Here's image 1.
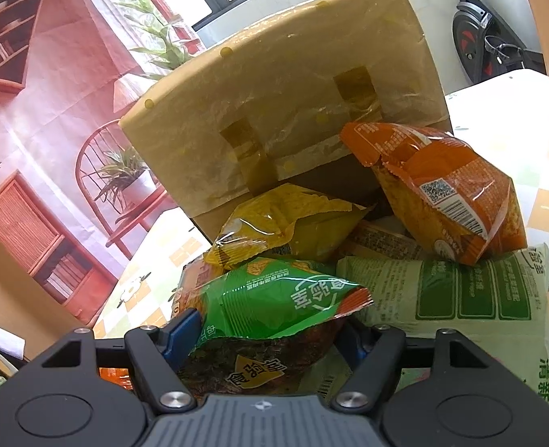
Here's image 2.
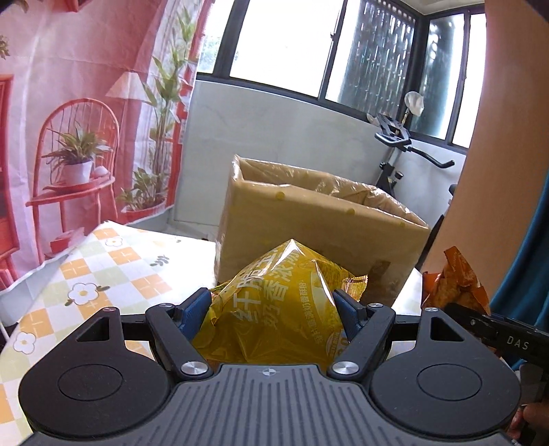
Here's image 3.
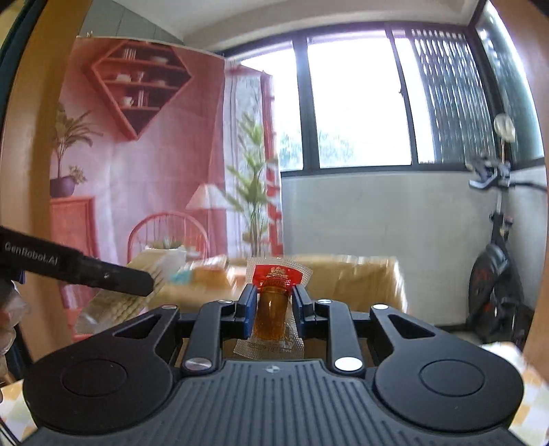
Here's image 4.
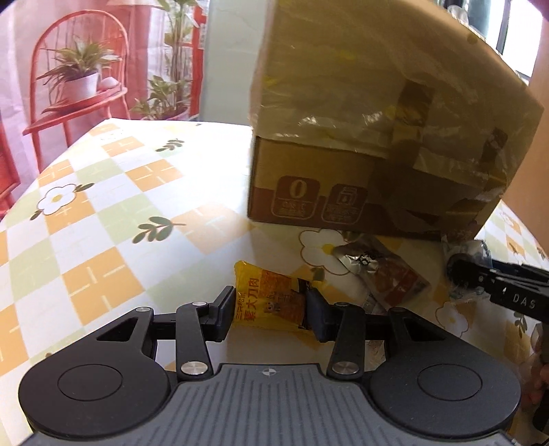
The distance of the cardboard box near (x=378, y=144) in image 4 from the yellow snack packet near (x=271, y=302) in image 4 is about 137 millimetres.
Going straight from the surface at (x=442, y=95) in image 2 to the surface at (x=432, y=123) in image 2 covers 265 millimetres.
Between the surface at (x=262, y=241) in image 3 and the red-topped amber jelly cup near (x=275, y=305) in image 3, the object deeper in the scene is the surface at (x=262, y=241) in image 3.
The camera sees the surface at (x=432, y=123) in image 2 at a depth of 1521 millimetres.
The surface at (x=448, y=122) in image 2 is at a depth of 1356 millimetres.
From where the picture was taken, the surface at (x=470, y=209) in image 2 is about 565 millimetres away.
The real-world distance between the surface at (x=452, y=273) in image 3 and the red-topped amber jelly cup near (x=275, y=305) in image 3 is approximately 1685 millimetres.
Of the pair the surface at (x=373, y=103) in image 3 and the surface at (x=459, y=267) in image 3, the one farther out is the surface at (x=373, y=103) in image 3.
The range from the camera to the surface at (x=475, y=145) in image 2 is 544 millimetres.
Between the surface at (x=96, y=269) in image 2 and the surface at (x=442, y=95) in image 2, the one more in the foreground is the surface at (x=96, y=269) in image 2.
